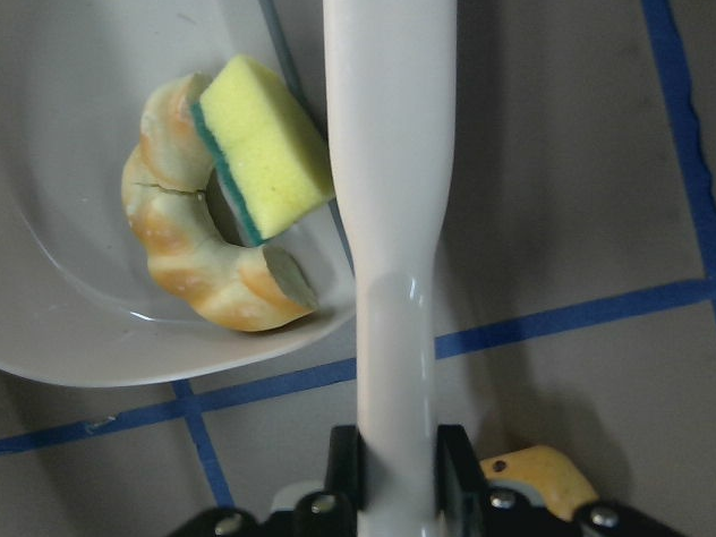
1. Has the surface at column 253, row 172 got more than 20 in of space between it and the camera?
no
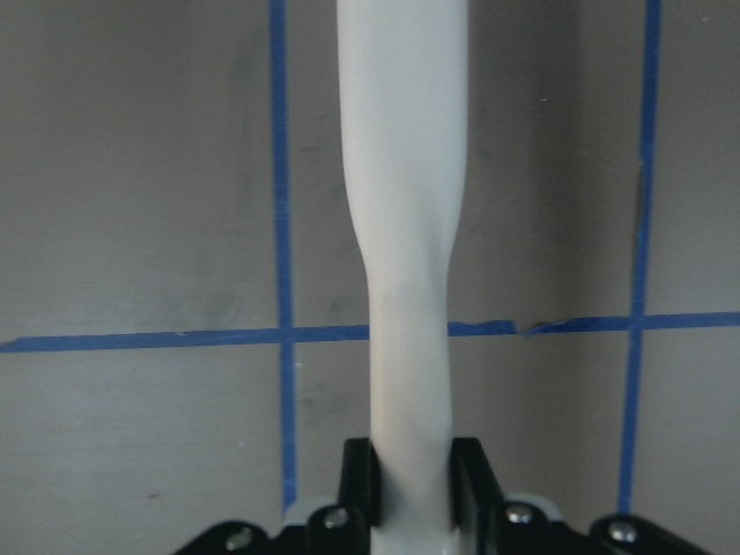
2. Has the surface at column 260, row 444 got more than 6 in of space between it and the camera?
yes
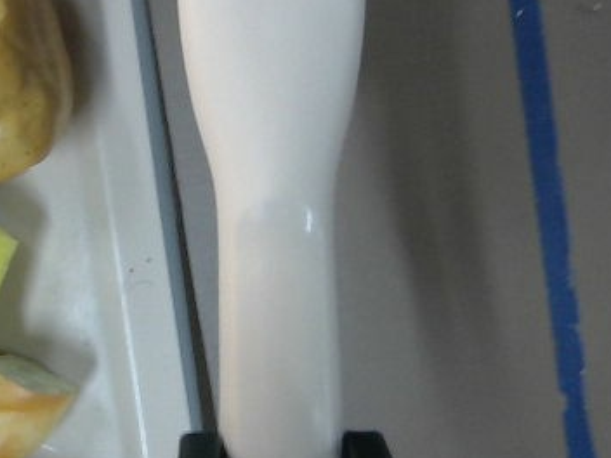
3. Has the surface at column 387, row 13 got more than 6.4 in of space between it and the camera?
yes
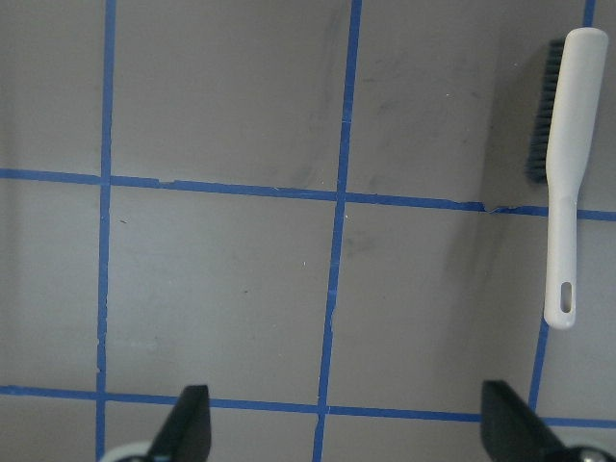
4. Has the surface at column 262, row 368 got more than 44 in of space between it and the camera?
no
